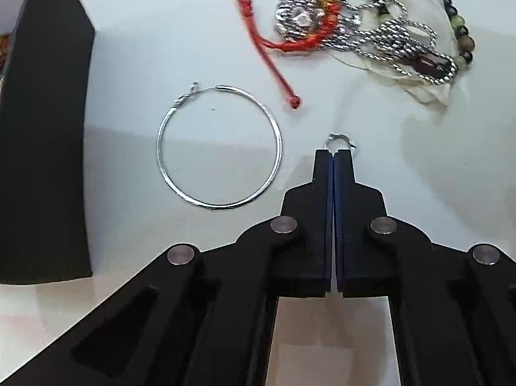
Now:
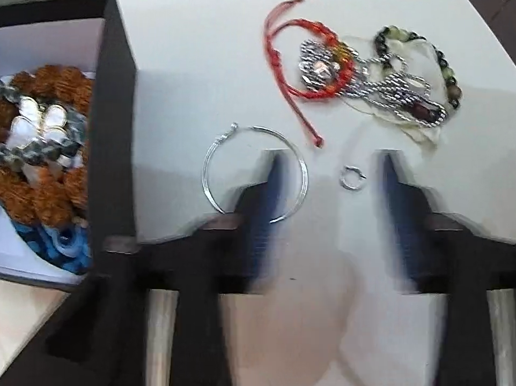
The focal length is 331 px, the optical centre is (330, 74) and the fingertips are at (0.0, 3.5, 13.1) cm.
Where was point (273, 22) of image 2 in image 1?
out of view
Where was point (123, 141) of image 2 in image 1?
[69, 105]
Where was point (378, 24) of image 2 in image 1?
out of view
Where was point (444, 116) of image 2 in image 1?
[455, 71]
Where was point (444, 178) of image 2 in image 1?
[458, 143]
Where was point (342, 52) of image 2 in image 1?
out of view
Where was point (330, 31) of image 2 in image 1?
out of view
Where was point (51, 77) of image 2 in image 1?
[4, 45]
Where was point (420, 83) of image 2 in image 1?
[423, 31]
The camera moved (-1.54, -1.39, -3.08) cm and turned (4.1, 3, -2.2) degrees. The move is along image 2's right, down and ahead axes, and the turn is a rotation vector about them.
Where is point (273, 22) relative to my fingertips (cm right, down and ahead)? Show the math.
Match in image 1: out of view, so can't triangulate
Depth ~ 20.1 cm
Right of the camera = (x - centre x) * depth / focal length = (273 - 330) * 20.1 / 331 = -3.5 cm
Down from the camera = (y - centre y) * depth / focal length = (22 - 74) * 20.1 / 331 = -3.2 cm
From the fingertips = (right, down, depth) - fingertips = (-3.5, -3.2, 20.1) - (0.0, 3.5, 13.1) = (-3.5, -6.7, 7.0) cm
Between the fingers? no
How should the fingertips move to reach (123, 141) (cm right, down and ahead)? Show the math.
Match in image 1: (69, 105)
Lens distortion: too large to triangulate
Depth ~ 12.2 cm
Right of the camera ~ -9.1 cm
Down from the camera ~ 2.9 cm
From the fingertips = (right, down, depth) - fingertips = (-9.1, 2.9, 12.2) - (0.0, 3.5, 13.1) = (-9.1, -0.6, -0.9) cm
Between the fingers? no
